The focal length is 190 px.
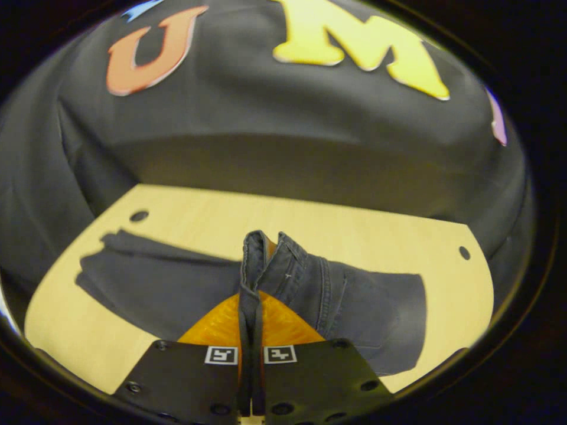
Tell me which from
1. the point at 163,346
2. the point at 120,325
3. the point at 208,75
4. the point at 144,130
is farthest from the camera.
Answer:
the point at 144,130

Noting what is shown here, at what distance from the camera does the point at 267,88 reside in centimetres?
27.0

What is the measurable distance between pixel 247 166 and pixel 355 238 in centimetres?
27.4

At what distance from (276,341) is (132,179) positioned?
0.616 meters

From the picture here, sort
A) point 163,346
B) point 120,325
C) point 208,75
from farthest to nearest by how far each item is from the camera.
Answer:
point 208,75, point 120,325, point 163,346

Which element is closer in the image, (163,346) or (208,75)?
(163,346)

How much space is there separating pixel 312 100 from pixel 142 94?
1.267ft

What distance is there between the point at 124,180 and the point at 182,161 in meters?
0.255

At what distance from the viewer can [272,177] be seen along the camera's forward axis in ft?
1.320

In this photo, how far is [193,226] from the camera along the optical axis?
1.103ft

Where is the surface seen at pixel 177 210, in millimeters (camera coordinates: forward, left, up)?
(377, 235, 6)

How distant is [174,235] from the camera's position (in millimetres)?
312

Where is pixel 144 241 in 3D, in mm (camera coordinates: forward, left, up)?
(267, 243, -58)

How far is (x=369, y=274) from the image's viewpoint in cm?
26.2

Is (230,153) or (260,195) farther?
(260,195)

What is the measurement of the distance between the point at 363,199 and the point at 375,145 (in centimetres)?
14.7

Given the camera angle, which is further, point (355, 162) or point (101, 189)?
point (101, 189)

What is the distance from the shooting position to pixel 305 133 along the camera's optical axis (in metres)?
0.321

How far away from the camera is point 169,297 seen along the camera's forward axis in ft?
0.639

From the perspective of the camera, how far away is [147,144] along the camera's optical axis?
0.362 m

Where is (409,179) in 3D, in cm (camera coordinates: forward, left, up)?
(35.0, -28.5, 8.2)

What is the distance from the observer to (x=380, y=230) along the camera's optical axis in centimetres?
36.4

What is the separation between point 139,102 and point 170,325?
1.712 ft
